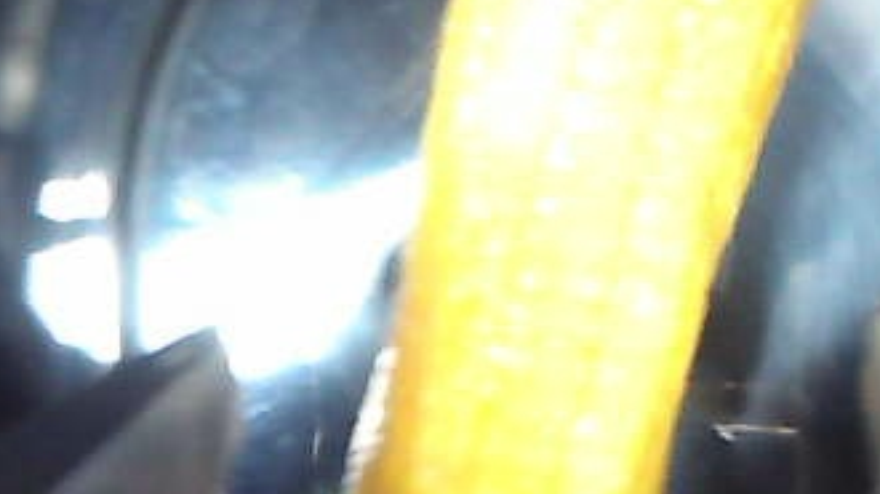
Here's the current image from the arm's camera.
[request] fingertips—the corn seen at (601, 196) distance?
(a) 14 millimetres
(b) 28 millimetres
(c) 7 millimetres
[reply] (b)
